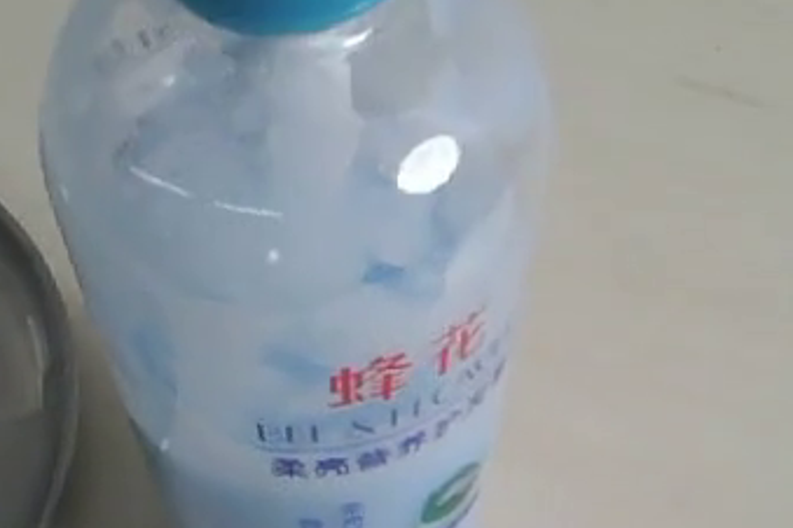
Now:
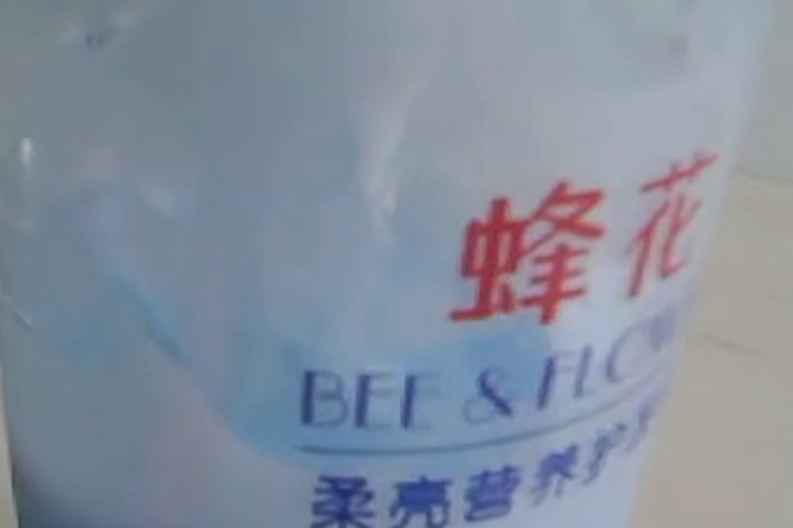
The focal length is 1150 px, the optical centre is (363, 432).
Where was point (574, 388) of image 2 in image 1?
[413, 414]
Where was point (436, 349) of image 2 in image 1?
[325, 416]
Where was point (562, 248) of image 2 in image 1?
[387, 375]
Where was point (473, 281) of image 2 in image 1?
[338, 394]
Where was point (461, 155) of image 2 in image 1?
[323, 349]
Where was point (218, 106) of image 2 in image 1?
[198, 331]
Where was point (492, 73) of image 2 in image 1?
[334, 316]
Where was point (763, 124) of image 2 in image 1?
out of view
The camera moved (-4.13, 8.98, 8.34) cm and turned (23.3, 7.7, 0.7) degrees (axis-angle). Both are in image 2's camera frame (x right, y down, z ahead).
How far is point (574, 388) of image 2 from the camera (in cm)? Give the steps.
Same point in image 1: (413, 414)
Lens distortion: small
With the camera's turn undone = (413, 414) rotated by (-23.3, -7.7, -0.7) degrees = (256, 908)
Disparity in y = 908 - 388 = 520 px
Pixels from centre = 908 - 432 = 476 px
Depth = (focal length × move down - pixels from centre × move ahead) / disparity = (1150 × 8.98 - 476 × 8.34) / 520 = (10327 - 3969.84) / 520 = 6357.16 / 520 = 12.2 cm
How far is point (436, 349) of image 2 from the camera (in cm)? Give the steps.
Same point in image 1: (325, 416)
Lens distortion: small
With the camera's turn undone = (325, 416) rotated by (-23.3, -7.7, -0.7) degrees = (160, 914)
Disparity in y = 914 - 349 = 565 px
Pixels from centre = 914 - 432 = 482 px
Depth = (focal length × move down - pixels from centre × move ahead) / disparity = (1150 × 8.98 - 482 × 8.34) / 565 = (10327 - 4019.88) / 565 = 6307.12 / 565 = 11.2 cm
